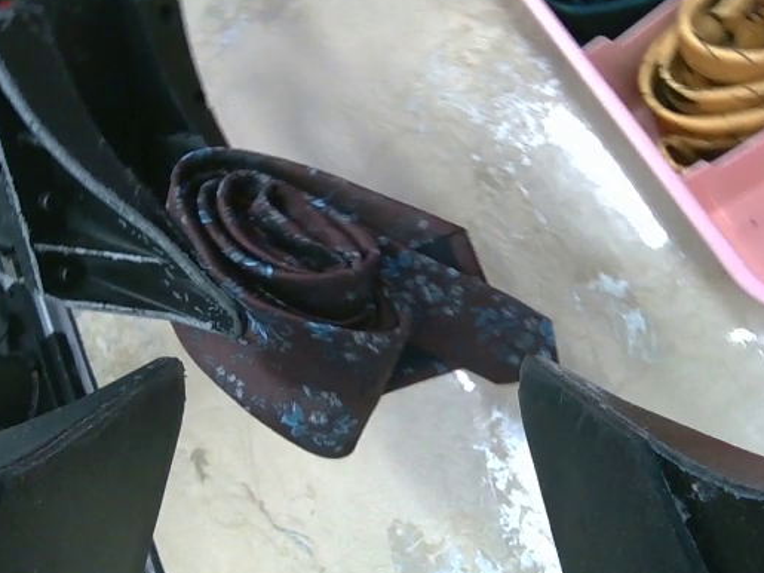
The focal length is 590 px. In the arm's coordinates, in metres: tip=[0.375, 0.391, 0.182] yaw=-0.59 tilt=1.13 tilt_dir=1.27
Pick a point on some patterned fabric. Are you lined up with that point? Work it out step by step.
Patterned fabric: at (364, 293)
Spot straight below the gripper: (472, 375)
Error right in the picture ≈ -0.012 m
Error up in the picture ≈ 0.025 m
Picture right, in the arm's axes = (cos(yaw), sin(yaw)) = (cos(-0.59), sin(-0.59)) = (0.831, -0.556)
Picture up, in the arm's axes = (-sin(yaw), cos(yaw)) = (0.556, 0.831)
Move = error right × picture right + error up × picture up = -0.012 × (0.831, -0.556) + 0.025 × (0.556, 0.831) = (0.004, 0.027) m
Goal = tip + move = (0.375, 0.391) + (0.004, 0.027) = (0.379, 0.418) m
Distance to move = √(0.004² + 0.027²) = 0.027 m
Lined up (within 0.02 m)? 0.027 ≥ 0.02, so no
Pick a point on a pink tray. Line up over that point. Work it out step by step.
Pink tray: at (749, 201)
Spot straight below the gripper: (472, 375)
Error right in the picture ≈ 0.101 m
Error up in the picture ≈ 0.072 m
Picture right, in the arm's axes = (cos(yaw), sin(yaw)) = (cos(-0.59), sin(-0.59)) = (0.831, -0.556)
Picture up, in the arm's axes = (-sin(yaw), cos(yaw)) = (0.556, 0.831)
Move = error right × picture right + error up × picture up = 0.101 × (0.831, -0.556) + 0.072 × (0.556, 0.831) = (0.124, 0.004) m
Goal = tip + move = (0.375, 0.391) + (0.124, 0.004) = (0.499, 0.395) m
Distance to move = √(0.124² + 0.004²) = 0.124 m
Already lined up (within 0.02 m)? 0.124 ≥ 0.02, so no
